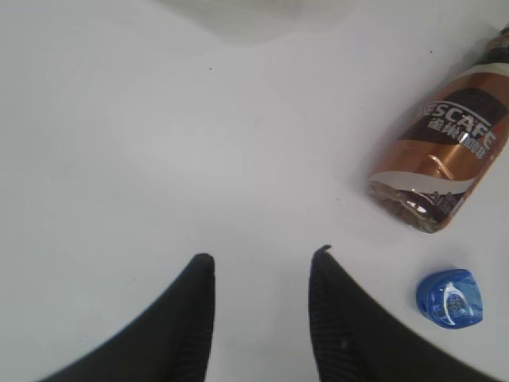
the blue sharpener - width ... 1.7 in.
